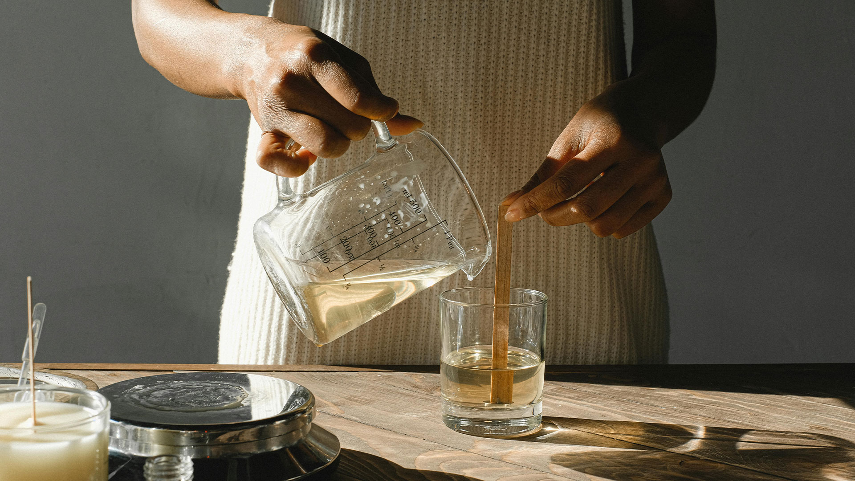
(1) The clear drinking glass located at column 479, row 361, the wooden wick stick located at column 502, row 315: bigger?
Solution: the wooden wick stick
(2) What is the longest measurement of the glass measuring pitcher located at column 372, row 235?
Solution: 13.4 cm
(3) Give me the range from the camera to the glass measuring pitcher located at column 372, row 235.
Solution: 68.1 cm
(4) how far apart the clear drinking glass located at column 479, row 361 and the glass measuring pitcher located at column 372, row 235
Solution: 12.3 cm
